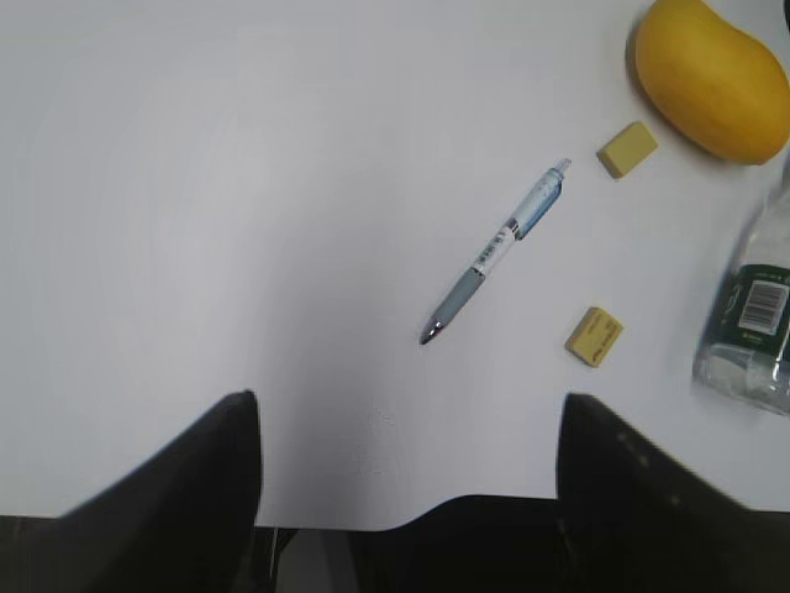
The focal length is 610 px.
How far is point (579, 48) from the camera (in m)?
0.391
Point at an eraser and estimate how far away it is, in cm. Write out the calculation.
Position in the image: (596, 332)
Opposite edges: (580, 357), (609, 314)
Apparent span = sqrt((609 - 580)^2 + (357 - 314)^2) = 52 px
True span: about 3.3 cm
Depth = focal length * true span / apparent span = 610 * 3.3 / 52 = 38.7 cm
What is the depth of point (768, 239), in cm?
38.3
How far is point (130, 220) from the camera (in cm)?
33.9
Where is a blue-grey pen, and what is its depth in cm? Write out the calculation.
Position in the image: (544, 194)
Opposite edges: (419, 337), (569, 165)
Apparent span = sqrt((569 - 419)^2 + (337 - 165)^2) = 228 px
True span: about 14.6 cm
Depth = focal length * true span / apparent span = 610 * 14.6 / 228 = 39.1 cm
